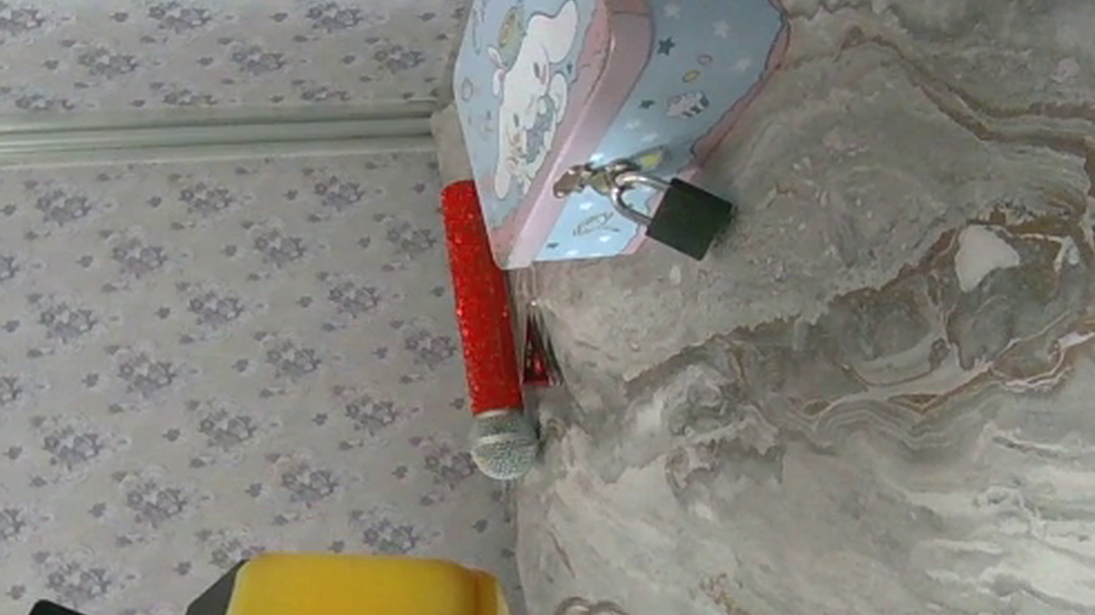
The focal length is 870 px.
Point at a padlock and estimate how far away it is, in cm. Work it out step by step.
Position in the image: (692, 217)
Endpoints: (609, 182), (720, 234)
Apparent size = √((720 - 609)² + (234 - 182)²) = 123 px
Actual size ≈ 5.3 cm
Depth = focal length × actual size / apparent size = 870 × 5.3 / 123 = 37.5 cm
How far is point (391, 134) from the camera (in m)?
0.89
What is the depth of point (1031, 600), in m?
0.25
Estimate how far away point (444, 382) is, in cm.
82.8
